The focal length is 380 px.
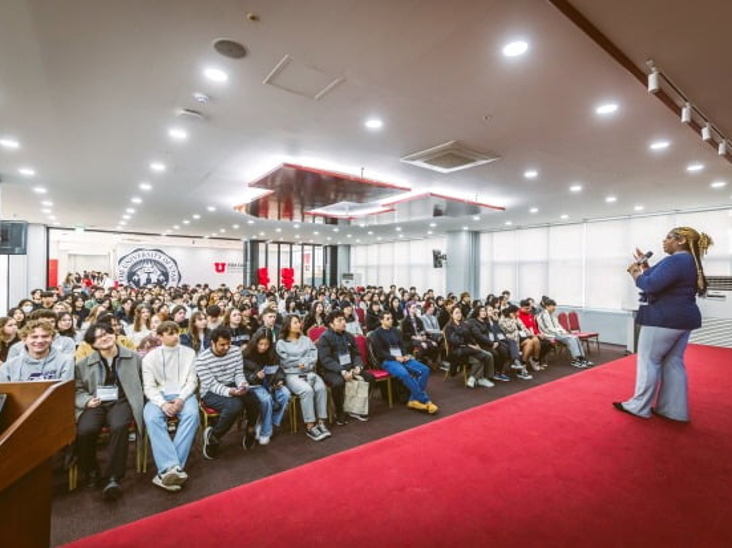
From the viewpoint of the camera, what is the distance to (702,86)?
329 centimetres

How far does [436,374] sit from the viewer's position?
6.42 metres

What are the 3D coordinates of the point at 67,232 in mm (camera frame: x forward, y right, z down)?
(17214, -13684, -1886)

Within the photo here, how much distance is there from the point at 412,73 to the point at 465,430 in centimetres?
285

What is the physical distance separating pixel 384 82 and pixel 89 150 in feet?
14.8

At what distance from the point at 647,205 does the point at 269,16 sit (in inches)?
371

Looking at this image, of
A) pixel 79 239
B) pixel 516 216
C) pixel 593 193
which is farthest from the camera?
pixel 79 239

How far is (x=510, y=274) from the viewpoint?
509 inches

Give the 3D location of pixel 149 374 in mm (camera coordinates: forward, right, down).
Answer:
(3269, -1883, 878)

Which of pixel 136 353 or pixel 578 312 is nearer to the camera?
pixel 136 353

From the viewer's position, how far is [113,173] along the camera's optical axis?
21.3 ft

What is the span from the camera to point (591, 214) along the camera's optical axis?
9.93 metres

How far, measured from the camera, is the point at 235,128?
14.2 ft

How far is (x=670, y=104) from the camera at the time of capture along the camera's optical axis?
336 cm

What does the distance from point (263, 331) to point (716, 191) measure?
8735 millimetres

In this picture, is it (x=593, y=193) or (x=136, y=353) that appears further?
(x=593, y=193)

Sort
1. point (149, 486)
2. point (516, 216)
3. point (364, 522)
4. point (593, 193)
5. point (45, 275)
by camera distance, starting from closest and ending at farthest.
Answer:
point (364, 522)
point (149, 486)
point (593, 193)
point (516, 216)
point (45, 275)

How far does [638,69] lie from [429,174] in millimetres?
3388

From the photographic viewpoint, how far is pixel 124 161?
18.9 ft

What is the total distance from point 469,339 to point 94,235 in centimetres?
1952

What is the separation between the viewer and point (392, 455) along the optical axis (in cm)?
239

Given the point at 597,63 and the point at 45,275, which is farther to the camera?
the point at 45,275

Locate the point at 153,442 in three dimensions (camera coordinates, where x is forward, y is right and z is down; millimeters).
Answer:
(2948, -1667, 1324)
